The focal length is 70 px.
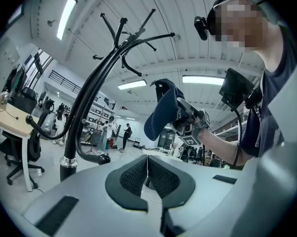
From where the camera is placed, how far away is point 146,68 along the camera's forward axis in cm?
170.8

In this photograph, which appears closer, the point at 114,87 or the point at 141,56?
the point at 141,56

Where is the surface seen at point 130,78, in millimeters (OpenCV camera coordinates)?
(-604, -1395, 2303)

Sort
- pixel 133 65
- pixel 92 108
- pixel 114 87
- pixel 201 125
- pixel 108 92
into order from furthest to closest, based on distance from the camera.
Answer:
pixel 108 92 > pixel 114 87 > pixel 92 108 > pixel 133 65 > pixel 201 125

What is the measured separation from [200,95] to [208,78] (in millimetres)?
1177

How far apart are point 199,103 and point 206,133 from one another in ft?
10.219

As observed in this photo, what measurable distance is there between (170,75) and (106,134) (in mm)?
2858

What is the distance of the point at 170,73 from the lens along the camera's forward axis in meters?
1.795

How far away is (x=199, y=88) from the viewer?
6.383 feet

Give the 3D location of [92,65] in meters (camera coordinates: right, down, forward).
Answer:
(-1.907, -1.819, 1.811)

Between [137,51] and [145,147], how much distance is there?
5.360 m

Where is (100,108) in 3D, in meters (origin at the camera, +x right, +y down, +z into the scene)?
(-2.091, -0.460, 2.882)

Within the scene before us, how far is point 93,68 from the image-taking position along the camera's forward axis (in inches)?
76.46

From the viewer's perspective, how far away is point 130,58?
156.8cm

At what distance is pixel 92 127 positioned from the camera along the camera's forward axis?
2579 millimetres

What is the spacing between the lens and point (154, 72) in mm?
1913

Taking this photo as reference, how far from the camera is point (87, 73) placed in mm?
2148

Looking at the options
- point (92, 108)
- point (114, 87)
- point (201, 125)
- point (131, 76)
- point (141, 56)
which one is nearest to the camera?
point (201, 125)

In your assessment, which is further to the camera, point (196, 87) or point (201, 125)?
point (196, 87)

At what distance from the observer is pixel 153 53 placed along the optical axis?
4.475 feet

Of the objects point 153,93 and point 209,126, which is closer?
point 209,126

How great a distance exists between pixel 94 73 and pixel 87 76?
3.612 metres

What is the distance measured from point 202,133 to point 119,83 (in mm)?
3135
